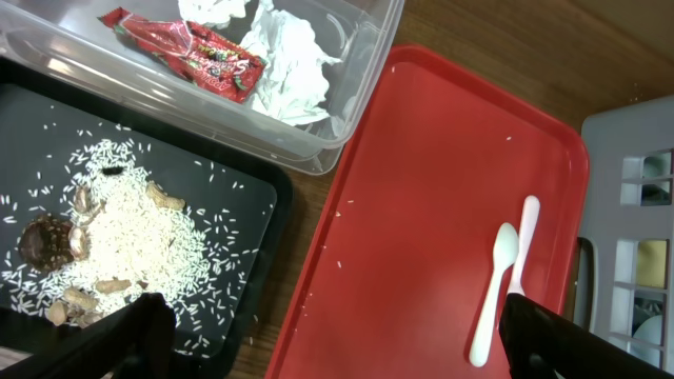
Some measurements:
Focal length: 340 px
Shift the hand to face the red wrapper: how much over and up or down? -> For the TCP to aim directly at the red wrapper, the required in-plane correction is 117 mm to the left and 45 mm up.
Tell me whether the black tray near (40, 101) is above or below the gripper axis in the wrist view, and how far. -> To bring the jaws onto the black tray vertically in the wrist view, the gripper should travel 15 mm up.
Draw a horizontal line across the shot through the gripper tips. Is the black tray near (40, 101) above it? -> Yes.
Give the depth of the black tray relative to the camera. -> The camera sees the black tray at a depth of 280 mm.
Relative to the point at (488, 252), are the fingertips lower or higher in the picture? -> In the picture, the fingertips appear lower than the point at (488, 252).
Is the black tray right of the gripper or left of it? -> To bring the tool in line with the black tray, nudge it left.
